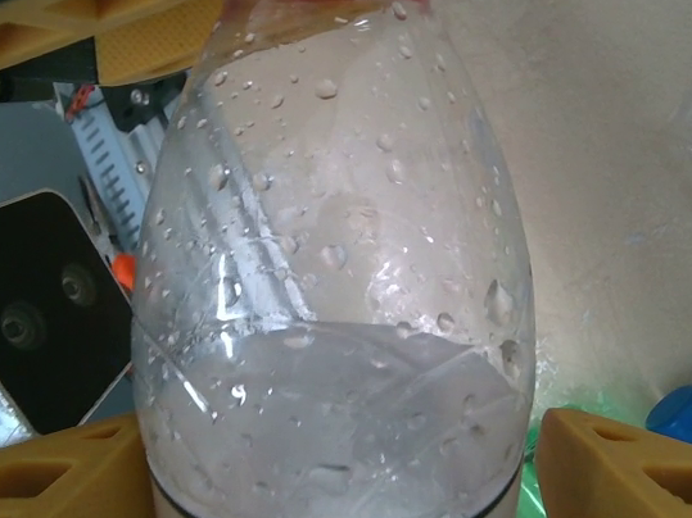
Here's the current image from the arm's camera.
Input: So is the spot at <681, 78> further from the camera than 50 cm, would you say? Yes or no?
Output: no
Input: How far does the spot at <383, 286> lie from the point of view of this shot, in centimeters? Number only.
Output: 6.3
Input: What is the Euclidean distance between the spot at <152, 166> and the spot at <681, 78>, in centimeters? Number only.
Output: 33.5
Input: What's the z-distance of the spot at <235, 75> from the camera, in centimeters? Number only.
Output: 6.9
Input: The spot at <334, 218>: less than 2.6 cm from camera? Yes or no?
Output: no
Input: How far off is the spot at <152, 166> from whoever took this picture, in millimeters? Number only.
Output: 377
